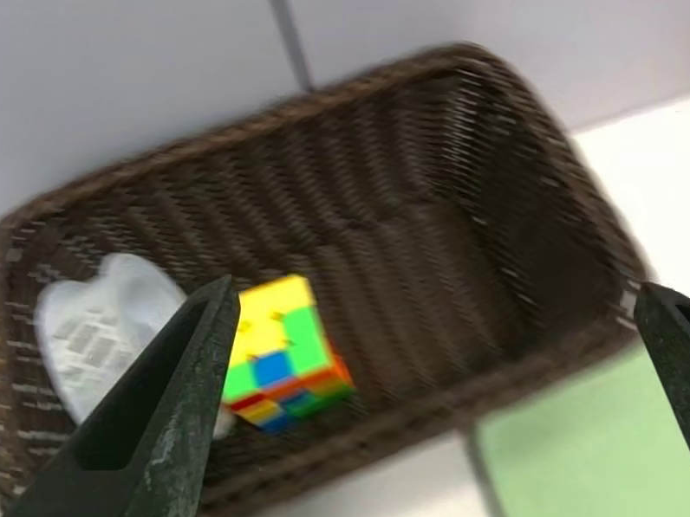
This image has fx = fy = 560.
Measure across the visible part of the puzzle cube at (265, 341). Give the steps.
True span ≈ 7.8 cm
Endpoints: (243, 292), (300, 418)
Apparent span = √((300 − 243)² + (418 − 292)²) = 138 px
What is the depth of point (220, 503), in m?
0.228
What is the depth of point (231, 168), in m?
0.313
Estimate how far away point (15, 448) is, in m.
0.247
